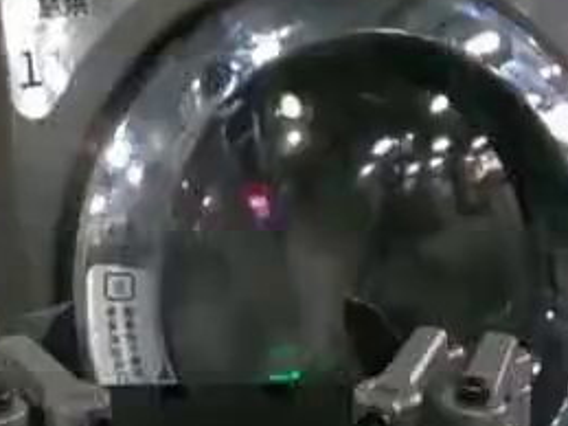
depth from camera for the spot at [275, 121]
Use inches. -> Looks like 25.9 in.
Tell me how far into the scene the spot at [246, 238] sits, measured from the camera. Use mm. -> About 658 mm.
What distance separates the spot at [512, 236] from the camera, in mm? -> Roughly 734 mm.
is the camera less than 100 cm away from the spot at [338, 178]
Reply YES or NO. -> YES
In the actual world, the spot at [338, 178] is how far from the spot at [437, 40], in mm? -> Looks like 152 mm.
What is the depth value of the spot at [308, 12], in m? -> 0.624 m from the camera.
